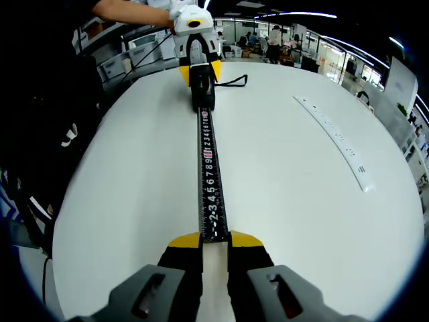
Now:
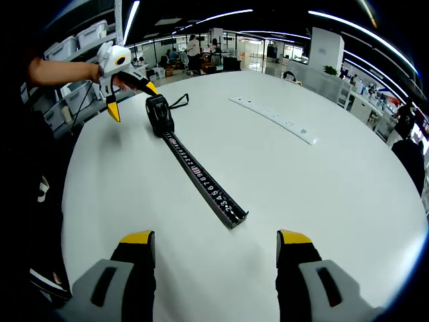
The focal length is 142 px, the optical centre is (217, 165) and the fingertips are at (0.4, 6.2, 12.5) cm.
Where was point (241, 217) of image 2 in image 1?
[220, 236]
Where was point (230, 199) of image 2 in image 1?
[222, 207]
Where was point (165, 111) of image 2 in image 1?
[206, 83]
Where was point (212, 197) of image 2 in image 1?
[203, 193]
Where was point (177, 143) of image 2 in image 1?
[208, 117]
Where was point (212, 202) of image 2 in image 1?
[200, 200]
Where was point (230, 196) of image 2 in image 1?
[224, 204]
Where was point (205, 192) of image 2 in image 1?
[200, 183]
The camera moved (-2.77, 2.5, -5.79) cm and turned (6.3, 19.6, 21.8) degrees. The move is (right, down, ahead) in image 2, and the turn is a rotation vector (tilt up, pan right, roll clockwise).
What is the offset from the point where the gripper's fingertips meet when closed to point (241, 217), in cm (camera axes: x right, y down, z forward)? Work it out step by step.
Match in image 1: (220, 236)
Lens distortion: too large to triangulate
Depth ≈ 16.0 cm
Right of the camera ≈ 2.9 cm
Down from the camera ≈ 6.2 cm
From the fingertips = (right, down, depth) − fingertips = (2.9, 6.2, 16.0) − (0.4, 6.2, 12.5) = (2.5, 0.0, 3.5) cm
Would closing now pinch that exact spot? no
